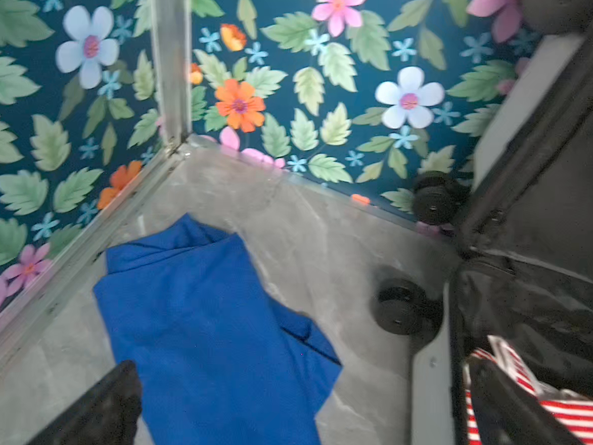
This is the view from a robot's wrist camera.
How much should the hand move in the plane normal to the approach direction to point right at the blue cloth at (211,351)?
Shift 10.3 centimetres to the left and 22.0 centimetres down.
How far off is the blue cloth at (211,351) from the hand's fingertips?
30.6 centimetres away.
